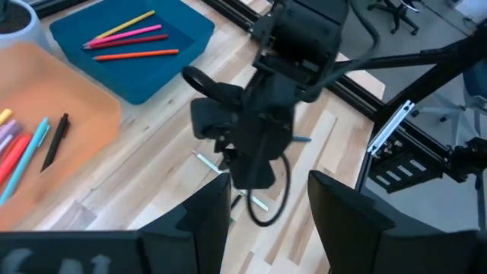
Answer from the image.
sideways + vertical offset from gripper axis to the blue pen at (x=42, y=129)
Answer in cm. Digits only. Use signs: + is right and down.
[-32.6, 5.8]
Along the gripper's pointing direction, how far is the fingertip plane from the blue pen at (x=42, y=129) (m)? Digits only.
0.264
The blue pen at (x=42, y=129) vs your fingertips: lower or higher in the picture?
higher
